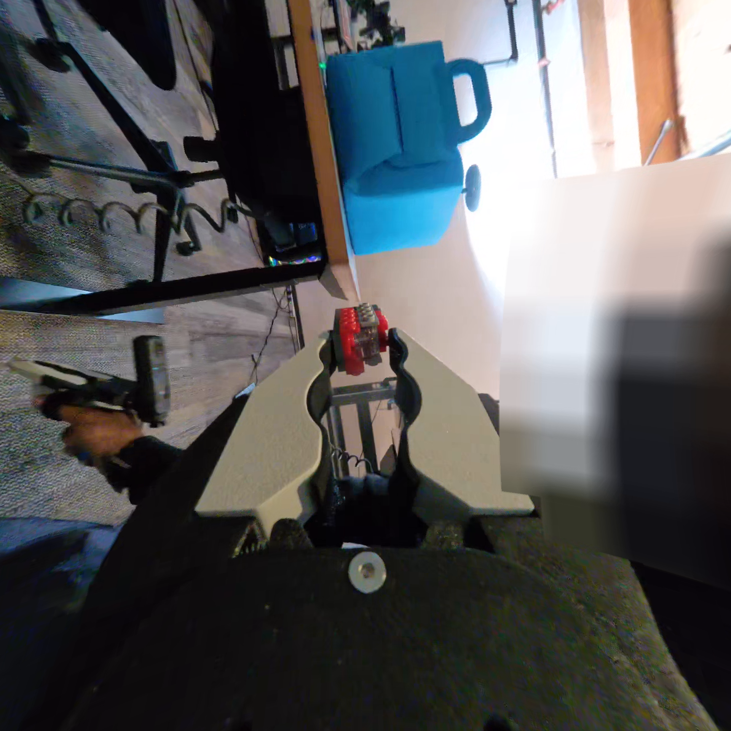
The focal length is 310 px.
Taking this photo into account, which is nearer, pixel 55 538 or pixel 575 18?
pixel 55 538

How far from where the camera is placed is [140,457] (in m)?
0.412

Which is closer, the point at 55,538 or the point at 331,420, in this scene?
the point at 55,538

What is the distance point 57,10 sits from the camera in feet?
2.969

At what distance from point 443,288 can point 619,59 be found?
2265mm

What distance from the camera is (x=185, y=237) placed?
4.595ft

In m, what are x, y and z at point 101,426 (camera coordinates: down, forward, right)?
(0.080, 0.406, -0.349)

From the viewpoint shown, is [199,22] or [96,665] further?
[199,22]

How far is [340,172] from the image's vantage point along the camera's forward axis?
2.099 ft

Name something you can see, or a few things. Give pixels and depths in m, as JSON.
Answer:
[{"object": "handle", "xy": [483, 99], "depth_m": 0.608}, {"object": "white table", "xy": [435, 300], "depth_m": 3.196}]

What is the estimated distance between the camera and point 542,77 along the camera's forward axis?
2857mm

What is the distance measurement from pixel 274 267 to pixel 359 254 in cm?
31.0

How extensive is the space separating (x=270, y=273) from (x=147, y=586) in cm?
83.9

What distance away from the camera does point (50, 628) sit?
6.88 inches

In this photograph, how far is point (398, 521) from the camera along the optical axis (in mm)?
407

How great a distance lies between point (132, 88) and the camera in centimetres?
119.0

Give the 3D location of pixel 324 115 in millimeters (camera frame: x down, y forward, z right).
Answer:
(-379, 464, -63)

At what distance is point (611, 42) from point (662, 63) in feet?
1.512
